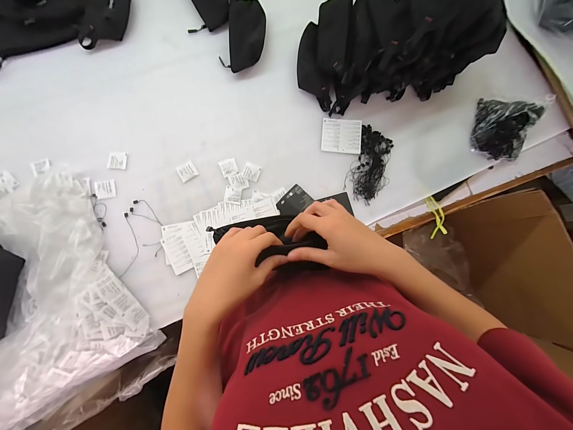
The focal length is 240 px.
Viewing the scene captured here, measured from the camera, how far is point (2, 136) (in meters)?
0.563

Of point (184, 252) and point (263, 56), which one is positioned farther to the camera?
point (263, 56)

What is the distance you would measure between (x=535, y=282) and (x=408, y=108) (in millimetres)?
837

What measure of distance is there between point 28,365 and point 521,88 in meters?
1.230

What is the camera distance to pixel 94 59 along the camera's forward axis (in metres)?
0.624

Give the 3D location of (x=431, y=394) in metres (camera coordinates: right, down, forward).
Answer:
(0.102, 0.126, 0.172)

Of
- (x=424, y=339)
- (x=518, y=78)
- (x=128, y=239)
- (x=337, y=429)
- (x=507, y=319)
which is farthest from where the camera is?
(x=507, y=319)

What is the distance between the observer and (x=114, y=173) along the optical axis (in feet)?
1.889

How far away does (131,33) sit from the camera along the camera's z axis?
63.4cm

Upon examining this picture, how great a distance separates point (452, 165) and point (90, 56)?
95.4cm

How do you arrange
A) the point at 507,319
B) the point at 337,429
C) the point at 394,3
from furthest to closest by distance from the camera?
the point at 507,319 → the point at 394,3 → the point at 337,429

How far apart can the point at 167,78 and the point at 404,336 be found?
74.5 cm

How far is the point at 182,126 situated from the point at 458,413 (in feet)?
2.236

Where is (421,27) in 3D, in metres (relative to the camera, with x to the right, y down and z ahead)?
(0.239, -0.333, 0.432)

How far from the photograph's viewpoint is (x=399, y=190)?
1.961ft

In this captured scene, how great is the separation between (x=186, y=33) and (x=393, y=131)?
0.594 meters

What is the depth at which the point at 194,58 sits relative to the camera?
63.1 cm

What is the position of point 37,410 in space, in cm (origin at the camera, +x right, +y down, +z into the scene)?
(-49.3, 38.7, 48.1)

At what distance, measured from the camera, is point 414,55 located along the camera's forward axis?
498 mm

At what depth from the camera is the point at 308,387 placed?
19.3 centimetres

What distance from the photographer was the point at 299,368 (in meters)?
0.208

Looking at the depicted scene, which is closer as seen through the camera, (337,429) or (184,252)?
(337,429)
